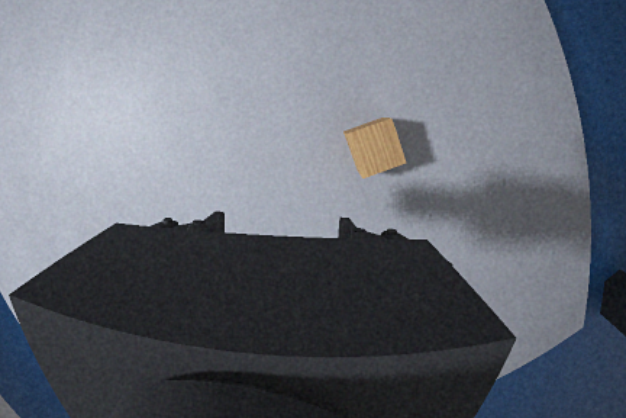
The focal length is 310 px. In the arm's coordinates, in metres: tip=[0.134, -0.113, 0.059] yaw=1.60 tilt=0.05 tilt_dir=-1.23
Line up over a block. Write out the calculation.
Block: pixel (374, 147)
Spot straight below the gripper: (297, 183)
Gap right in the image ~ 0.059 m
Gap up in the image ~ 0.039 m
Image right, in the arm's axes = (cos(yaw), sin(yaw)) = (cos(1.60), sin(1.60)) = (-0.029, 1.000)
Image up, in the arm's axes = (-sin(yaw), cos(yaw)) = (-1.000, -0.029)
Move = gap right * image right + gap up * image up = 0.059 * (-0.029, 1.000) + 0.039 * (-1.000, -0.029) = (-0.041, 0.058) m
Goal = tip + move = (0.134, -0.113) + (-0.041, 0.058) = (0.093, -0.055) m
Distance to move = sqrt((-0.041)**2 + 0.058**2) = 0.071 m
Lined up already (within 0.02 m)? 0.071 >= 0.02, so no
